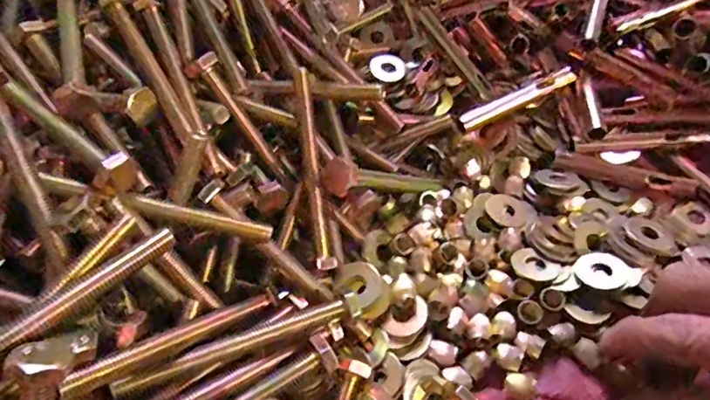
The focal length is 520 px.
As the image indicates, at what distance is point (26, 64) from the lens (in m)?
0.254

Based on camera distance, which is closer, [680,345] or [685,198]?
[680,345]

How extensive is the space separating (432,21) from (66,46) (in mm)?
213

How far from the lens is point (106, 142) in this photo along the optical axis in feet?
0.789

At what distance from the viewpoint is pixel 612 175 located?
1.053 ft

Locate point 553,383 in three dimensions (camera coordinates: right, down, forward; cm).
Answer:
(9.6, 8.8, 25.2)

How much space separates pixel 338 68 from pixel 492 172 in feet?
0.377

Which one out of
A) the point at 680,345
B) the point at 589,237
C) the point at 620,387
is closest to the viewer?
the point at 680,345

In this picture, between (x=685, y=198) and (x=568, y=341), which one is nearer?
(x=568, y=341)

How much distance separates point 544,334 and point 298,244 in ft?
0.441

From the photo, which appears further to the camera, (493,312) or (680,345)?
(493,312)

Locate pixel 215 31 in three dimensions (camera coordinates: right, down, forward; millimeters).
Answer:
(-73, -88, 274)

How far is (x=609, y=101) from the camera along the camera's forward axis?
0.346m

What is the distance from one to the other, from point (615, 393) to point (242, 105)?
0.766 feet

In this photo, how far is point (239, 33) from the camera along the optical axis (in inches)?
12.00

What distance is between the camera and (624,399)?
0.241 metres

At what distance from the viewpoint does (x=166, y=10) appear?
0.892ft

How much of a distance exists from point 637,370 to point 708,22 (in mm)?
242

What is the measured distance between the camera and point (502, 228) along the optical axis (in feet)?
0.979

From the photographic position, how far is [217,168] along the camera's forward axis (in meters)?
0.245

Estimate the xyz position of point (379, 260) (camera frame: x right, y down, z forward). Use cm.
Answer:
(1.4, 3.4, 29.1)

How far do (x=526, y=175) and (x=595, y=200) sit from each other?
0.043m

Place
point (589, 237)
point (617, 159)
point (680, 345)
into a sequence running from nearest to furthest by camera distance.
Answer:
1. point (680, 345)
2. point (589, 237)
3. point (617, 159)
